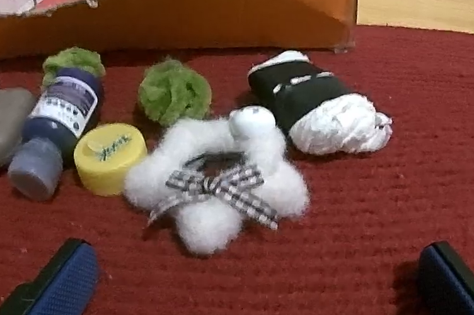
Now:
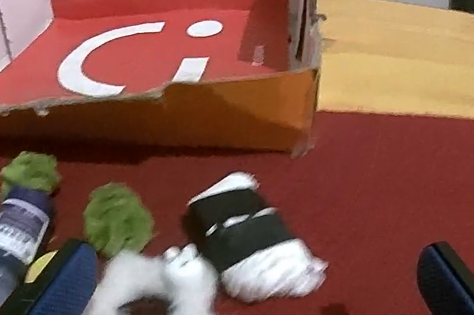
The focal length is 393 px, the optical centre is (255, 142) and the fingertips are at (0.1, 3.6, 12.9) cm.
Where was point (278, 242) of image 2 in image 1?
[345, 93]
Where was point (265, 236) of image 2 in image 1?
[331, 89]
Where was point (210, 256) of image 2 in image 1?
[275, 114]
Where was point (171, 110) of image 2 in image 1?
out of view
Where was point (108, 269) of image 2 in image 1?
[167, 134]
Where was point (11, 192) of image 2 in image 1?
[57, 75]
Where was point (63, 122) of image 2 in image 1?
[105, 26]
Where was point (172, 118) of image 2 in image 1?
[222, 9]
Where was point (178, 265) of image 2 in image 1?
[248, 113]
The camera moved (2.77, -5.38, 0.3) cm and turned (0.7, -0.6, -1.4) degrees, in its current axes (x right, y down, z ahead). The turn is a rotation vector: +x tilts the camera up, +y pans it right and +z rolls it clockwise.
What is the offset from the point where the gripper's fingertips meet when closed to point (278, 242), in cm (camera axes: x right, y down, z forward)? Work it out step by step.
Same point in image 1: (345, 93)
Lens distortion: small
With the camera's turn undone = (345, 93) rotated by (-0.7, 0.6, 1.4) degrees = (350, 100)
Disparity in y = 100 − 242 = -142 px
Pixels from centre = 100 − 142 = -42 px
Depth = (focal length × move down − pixels from centre × move ahead) ÷ disparity = (393 × (-5.38) − (-42) × 0.3) ÷ (-142) = (-2114.34 − (-12.6)) ÷ (-142) = -2101.74 ÷ (-142) = 14.8 cm
Right of the camera = (x − centre x) × depth ÷ focal length = (278 − 255) × 14.8 ÷ 393 = 0.9 cm
Down from the camera = (y − centre y) × depth ÷ focal length = (242 − 142) × 14.8 ÷ 393 = 3.8 cm
Offset = (right, down, depth) − fingertips = (0.9, 3.8, 14.8) − (0.1, 3.6, 12.9) = (0.8, 0.2, 1.9) cm
Between the fingers? no
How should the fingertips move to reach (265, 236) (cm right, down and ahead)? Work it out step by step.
Same point in image 1: (331, 89)
Lens distortion: small
With the camera's turn undone = (331, 89) rotated by (-0.7, 0.6, 1.4) degrees = (336, 96)
Disparity in y = 96 − 236 = -140 px
Pixels from centre = 96 − 142 = -46 px
Depth = (focal length × move down − pixels from centre × move ahead) ÷ disparity = (393 × (-5.38) − (-46) × 0.3) ÷ (-140) = (-2114.34 − (-13.8)) ÷ (-140) = -2100.54 ÷ (-140) = 15.0 cm
Right of the camera = (x − centre x) × depth ÷ focal length = (265 − 255) × 15.0 ÷ 393 = 0.4 cm
Down from the camera = (y − centre y) × depth ÷ focal length = (236 − 142) × 15.0 ÷ 393 = 3.6 cm
Offset = (right, down, depth) − fingertips = (0.4, 3.6, 15.0) − (0.1, 3.6, 12.9) = (0.3, 0.0, 2.1) cm
Between the fingers? no
